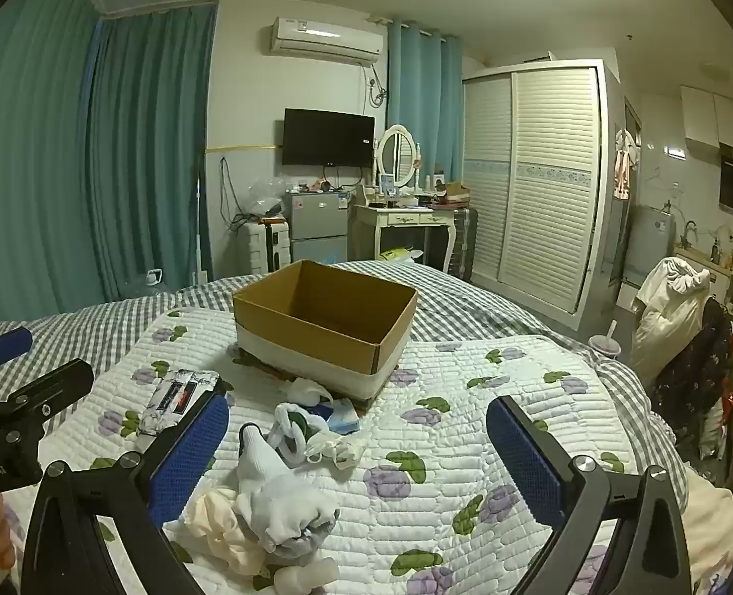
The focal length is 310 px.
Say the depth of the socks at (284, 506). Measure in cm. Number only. 17
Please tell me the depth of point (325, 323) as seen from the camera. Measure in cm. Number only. 56
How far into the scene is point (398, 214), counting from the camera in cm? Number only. 216
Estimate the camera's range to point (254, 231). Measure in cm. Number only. 173
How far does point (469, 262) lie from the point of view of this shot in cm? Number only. 264
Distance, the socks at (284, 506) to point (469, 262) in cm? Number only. 269
